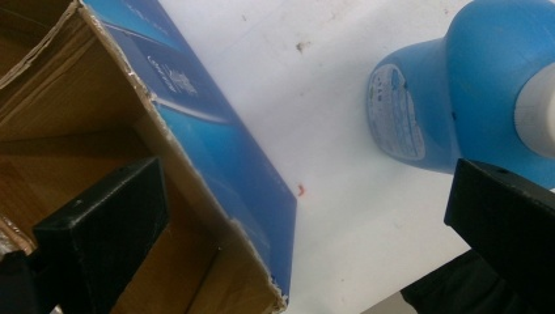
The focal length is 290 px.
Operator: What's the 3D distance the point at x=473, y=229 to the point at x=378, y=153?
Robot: Roughly 19.3 centimetres.
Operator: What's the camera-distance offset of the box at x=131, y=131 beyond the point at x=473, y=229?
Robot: Roughly 18.7 centimetres.
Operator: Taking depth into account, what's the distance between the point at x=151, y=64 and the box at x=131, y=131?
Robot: Roughly 15.5 centimetres.
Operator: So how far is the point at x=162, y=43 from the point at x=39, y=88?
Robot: Roughly 7.5 centimetres.
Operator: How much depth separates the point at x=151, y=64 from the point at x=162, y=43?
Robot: Roughly 4.5 centimetres.
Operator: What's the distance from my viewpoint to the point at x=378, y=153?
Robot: Roughly 27.1 centimetres.
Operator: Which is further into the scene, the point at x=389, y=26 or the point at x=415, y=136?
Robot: The point at x=389, y=26.
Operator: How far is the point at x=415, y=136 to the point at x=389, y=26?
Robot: Roughly 14.2 centimetres.
